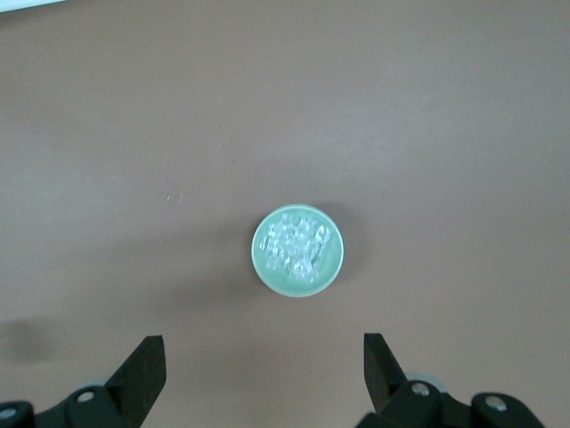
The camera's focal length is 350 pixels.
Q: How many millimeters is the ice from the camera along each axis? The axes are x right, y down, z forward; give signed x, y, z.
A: (14, 40, 531)
